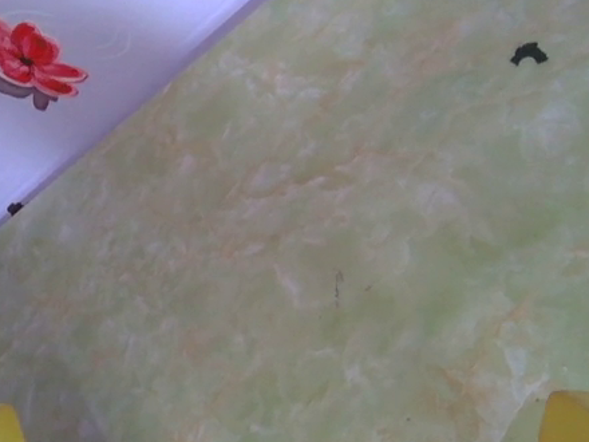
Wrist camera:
Prompt: I want to know how far the point at (546, 8) is from the camera. Use metres. Just the number.
Response: 0.335

Prompt: Seen from the camera, which is farther off, the point at (71, 356) or the point at (459, 275)?
Response: point at (71, 356)

Prompt: Check: the point at (418, 245) nearer than 0.2 m to camera? Yes or no?
Response: no

Prompt: What depth does the camera see the point at (556, 38) at, in metres? Just the number.
Response: 0.325

Prompt: Along the viewing direction, how far away is the point at (478, 70), in metres? Just the number.
Response: 0.347

Prompt: Please report the distance between the lens and the point at (371, 194). Use metres. Just the number.
Response: 0.361

Prompt: What's the spatial distance between the point at (556, 38) and the point at (546, 8), in metres? Just the number.
Response: 0.024

